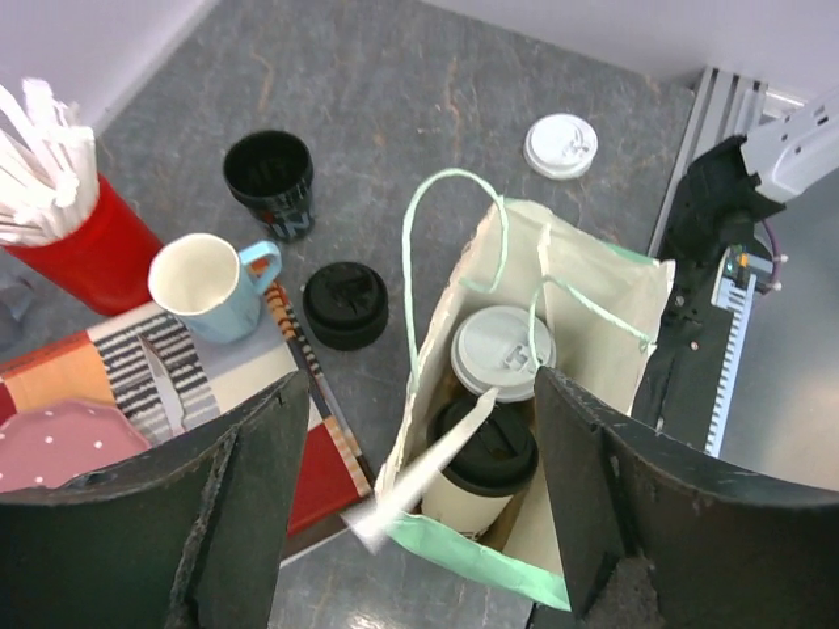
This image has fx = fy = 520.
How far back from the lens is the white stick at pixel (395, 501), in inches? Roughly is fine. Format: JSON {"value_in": 10}
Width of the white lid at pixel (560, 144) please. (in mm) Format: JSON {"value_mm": 91}
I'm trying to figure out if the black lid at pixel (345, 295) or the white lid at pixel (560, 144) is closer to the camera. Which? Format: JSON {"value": "black lid"}
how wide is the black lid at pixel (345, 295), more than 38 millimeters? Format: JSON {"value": true}
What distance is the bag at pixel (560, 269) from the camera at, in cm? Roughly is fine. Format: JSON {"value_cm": 35}
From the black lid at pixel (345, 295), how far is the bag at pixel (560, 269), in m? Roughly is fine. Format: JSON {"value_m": 0.25}
